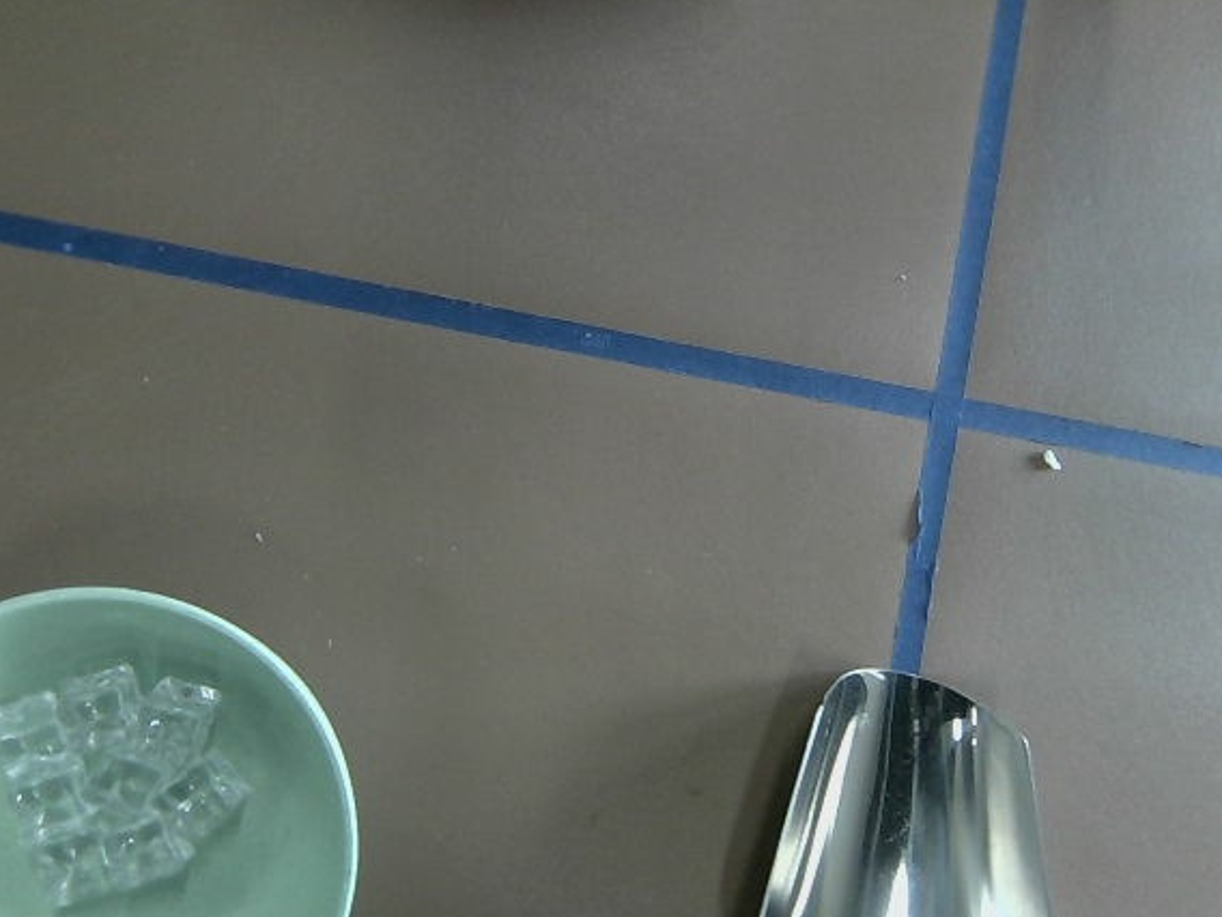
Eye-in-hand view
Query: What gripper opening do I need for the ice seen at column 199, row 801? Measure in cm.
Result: About 2.4 centimetres.
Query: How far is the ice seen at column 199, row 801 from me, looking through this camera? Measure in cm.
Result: It's roughly 30.0 centimetres from the lens.
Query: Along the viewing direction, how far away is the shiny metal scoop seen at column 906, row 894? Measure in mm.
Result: About 303 millimetres.
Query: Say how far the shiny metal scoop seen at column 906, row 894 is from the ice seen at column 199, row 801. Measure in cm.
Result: The distance is about 21.6 centimetres.
